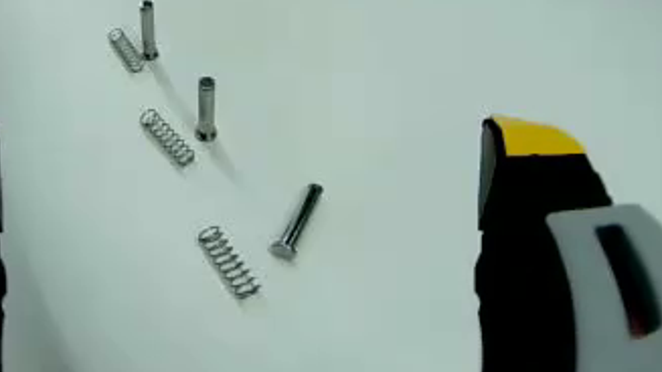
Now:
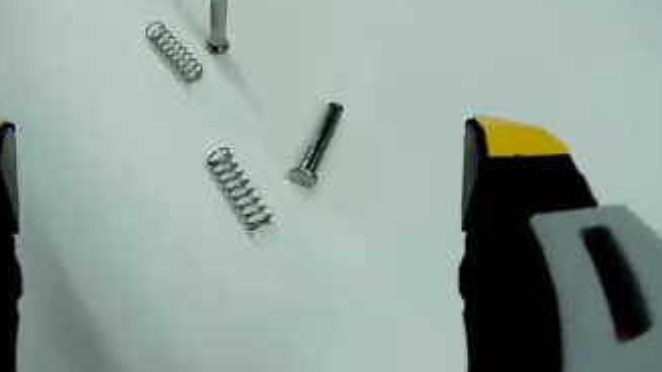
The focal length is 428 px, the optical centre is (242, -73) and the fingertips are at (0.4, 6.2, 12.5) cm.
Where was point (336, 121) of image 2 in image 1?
[315, 201]
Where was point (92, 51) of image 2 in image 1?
[88, 136]
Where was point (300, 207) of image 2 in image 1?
[283, 278]
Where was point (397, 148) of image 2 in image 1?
[375, 222]
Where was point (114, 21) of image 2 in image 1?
[108, 107]
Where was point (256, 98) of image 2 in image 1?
[243, 181]
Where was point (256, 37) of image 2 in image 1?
[243, 126]
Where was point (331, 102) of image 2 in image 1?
[311, 183]
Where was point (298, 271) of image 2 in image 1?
[283, 334]
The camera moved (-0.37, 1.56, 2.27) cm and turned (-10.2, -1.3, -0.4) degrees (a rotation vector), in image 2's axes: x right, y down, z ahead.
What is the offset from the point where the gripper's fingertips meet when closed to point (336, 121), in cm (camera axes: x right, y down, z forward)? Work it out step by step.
Same point in image 1: (315, 201)
Lens distortion: too large to triangulate
Estimated depth: about 24.4 cm
Right of the camera: about 5.9 cm
Down from the camera: about 12.2 cm
From the fingertips = (right, down, depth) - fingertips = (5.9, 12.2, 24.4) - (0.4, 6.2, 12.5) = (5.5, 6.0, 11.9) cm
Is that point where the fingertips would close? no
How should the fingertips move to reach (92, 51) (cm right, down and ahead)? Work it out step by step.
Same point in image 1: (88, 136)
Lens distortion: too large to triangulate
Estimated depth: about 28.3 cm
Right of the camera: about -10.7 cm
Down from the camera: about 8.9 cm
From the fingertips = (right, down, depth) - fingertips = (-10.7, 8.9, 28.3) - (0.4, 6.2, 12.5) = (-11.1, 2.7, 15.8) cm
Is that point where the fingertips would close? no
